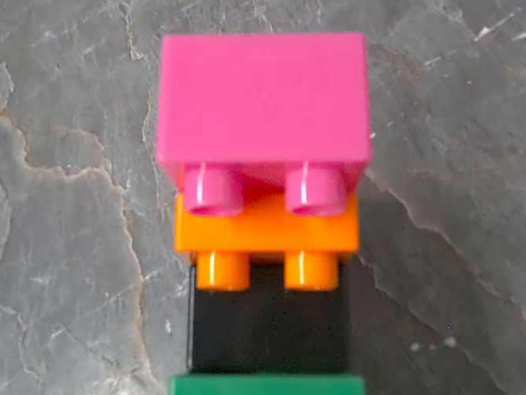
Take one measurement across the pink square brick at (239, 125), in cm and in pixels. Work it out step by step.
Actual size ≈ 3.2 cm
Opposite edges: (157, 127), (368, 124)
Size in the image = √((368 − 157)² + (127 − 124)²) = 211 px
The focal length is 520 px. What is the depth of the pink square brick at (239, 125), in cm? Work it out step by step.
Distance = focal length × actual size / size in the image = 520 × 3.2 / 211 = 7.9 cm
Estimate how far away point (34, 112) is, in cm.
22.1
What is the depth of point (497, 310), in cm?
14.7
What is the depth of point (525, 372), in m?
0.139
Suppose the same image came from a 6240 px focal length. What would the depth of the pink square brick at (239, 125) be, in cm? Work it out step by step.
Distance = focal length × actual size / size in the image = 6240 × 3.2 / 211 = 94.6 cm
